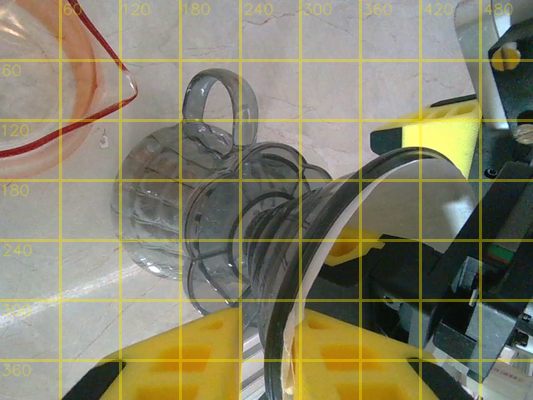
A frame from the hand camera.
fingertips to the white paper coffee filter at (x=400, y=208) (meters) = 0.069
